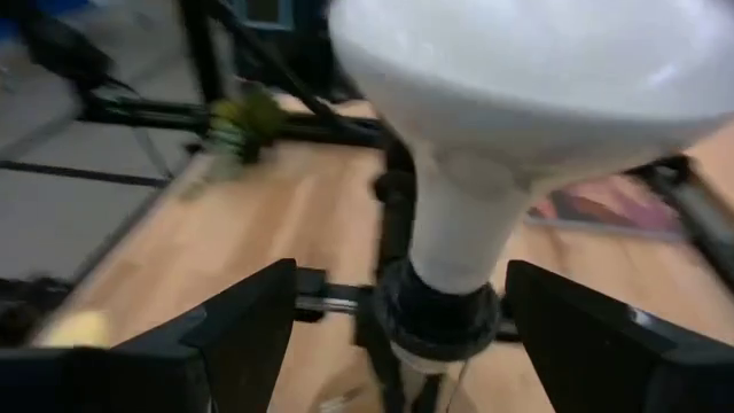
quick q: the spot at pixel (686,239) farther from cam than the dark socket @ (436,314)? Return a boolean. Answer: True
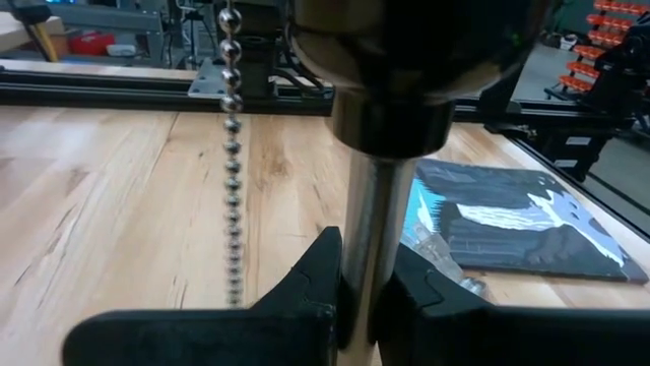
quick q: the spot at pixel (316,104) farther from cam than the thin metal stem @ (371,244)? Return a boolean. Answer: True
